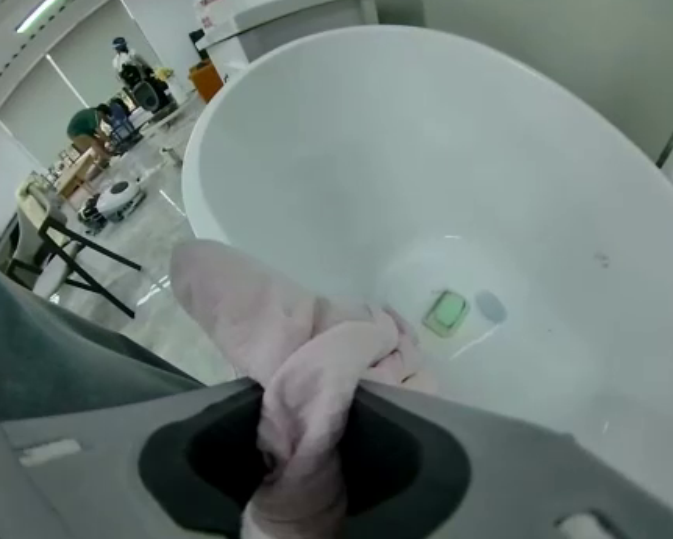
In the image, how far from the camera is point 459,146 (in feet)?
1.845

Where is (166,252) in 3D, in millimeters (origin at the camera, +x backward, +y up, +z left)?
(-1215, 100, 1031)

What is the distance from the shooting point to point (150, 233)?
1.346 meters

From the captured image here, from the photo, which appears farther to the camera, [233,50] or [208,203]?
[233,50]

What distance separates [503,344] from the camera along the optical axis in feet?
1.929

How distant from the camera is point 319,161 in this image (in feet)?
1.826

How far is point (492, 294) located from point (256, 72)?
2.716 feet

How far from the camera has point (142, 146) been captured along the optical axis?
2528 mm

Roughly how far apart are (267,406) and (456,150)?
711mm

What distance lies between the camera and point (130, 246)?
1.321 meters

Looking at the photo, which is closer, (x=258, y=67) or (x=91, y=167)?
(x=258, y=67)

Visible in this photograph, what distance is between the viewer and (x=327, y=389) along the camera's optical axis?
0.297 feet

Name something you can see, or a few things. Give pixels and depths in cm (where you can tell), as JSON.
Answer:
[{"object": "cloth", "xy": [267, 319]}, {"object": "basin", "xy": [502, 150], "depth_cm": 49.8}]

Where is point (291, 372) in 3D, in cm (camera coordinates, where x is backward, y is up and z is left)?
(-9.1, -4.2, 1.8)

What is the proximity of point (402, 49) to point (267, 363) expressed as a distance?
71.5cm

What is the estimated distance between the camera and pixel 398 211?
0.720 meters

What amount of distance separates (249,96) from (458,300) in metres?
0.737
